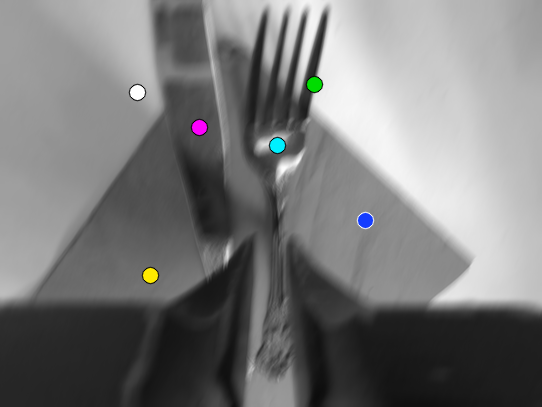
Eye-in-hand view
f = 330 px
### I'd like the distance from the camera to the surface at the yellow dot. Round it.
Roughly 15 centimeters.

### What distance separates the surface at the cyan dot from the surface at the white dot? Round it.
Roughly 6 centimeters.

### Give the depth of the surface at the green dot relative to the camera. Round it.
Roughly 13 centimeters.

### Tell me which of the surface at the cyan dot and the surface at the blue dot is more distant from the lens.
The surface at the blue dot.

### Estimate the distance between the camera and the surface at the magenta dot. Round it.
Roughly 13 centimeters.

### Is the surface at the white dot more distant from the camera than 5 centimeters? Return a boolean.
True

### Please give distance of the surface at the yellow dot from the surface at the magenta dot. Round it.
Roughly 7 centimeters.

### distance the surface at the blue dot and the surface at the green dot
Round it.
Roughly 7 centimeters.

